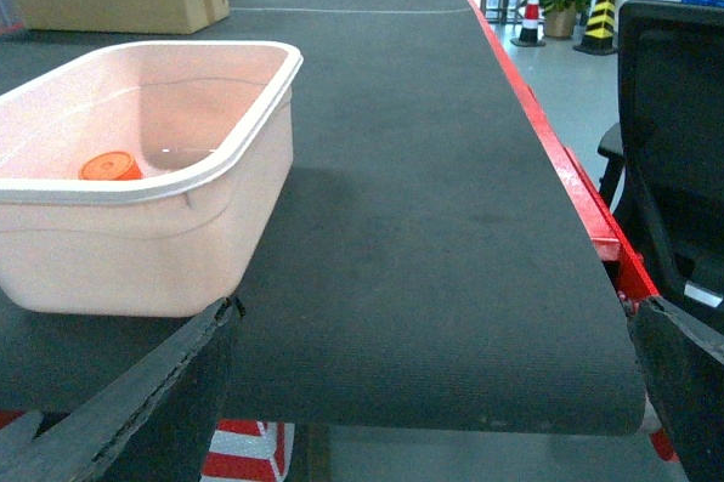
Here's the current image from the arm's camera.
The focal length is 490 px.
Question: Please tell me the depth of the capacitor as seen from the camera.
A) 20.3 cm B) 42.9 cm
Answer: B)

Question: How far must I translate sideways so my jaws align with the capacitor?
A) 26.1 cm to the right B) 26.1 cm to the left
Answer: B)

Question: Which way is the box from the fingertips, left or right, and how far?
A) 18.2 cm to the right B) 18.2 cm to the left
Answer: B)

